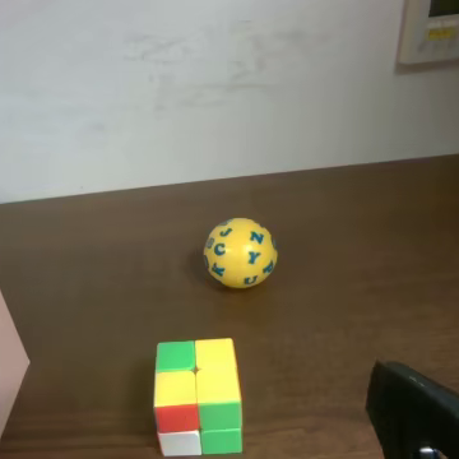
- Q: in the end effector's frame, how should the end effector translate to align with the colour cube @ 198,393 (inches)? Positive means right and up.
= (0.4, -4.4)
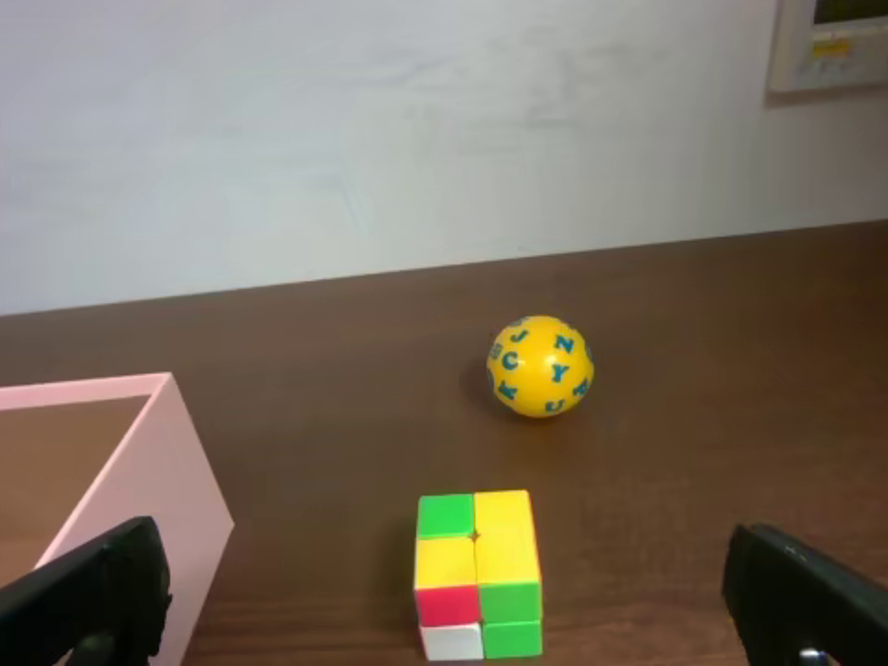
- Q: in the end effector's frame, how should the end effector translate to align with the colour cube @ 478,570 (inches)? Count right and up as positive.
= (0.4, -4.4)
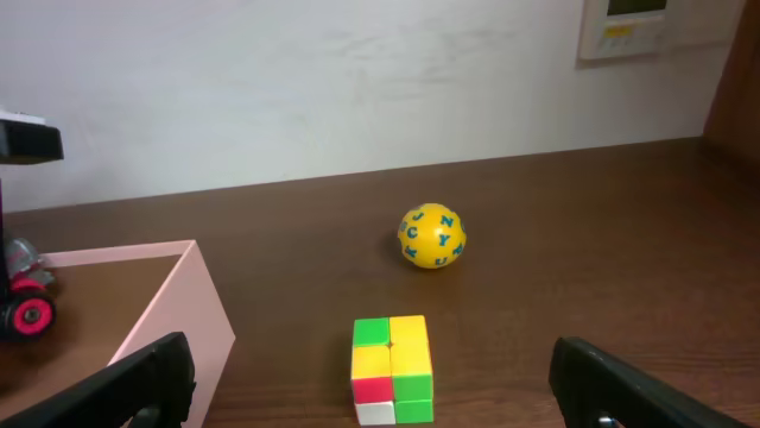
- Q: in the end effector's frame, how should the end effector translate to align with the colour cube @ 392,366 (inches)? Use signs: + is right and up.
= (0.4, -4.4)
